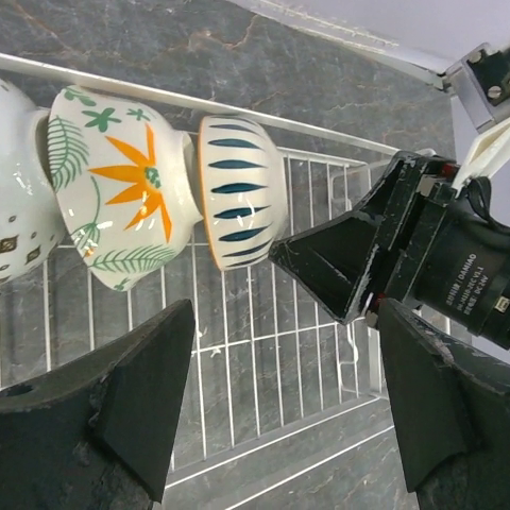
**Question:** Quick one: lateral offset from the jaws to the small round white ceramic bowl at [240, 165] (centimetres)? Count right as positive.
**Answer:** -2.7

**Question:** Give me the range from the camera to the small round white ceramic bowl at [240, 165]. Use centimetres.
**Answer:** 25.3

